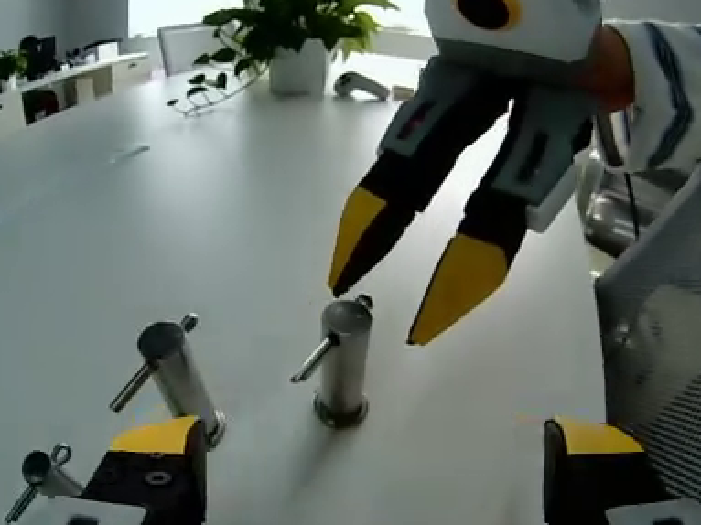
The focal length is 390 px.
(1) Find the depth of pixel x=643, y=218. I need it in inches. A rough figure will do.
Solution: 41in.
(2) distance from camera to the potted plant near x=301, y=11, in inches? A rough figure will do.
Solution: 26in.
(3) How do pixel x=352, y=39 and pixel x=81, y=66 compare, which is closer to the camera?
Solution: Pixel x=352, y=39.
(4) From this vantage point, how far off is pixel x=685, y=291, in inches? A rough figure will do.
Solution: 8in.
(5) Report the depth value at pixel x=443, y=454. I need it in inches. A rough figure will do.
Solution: 6in.
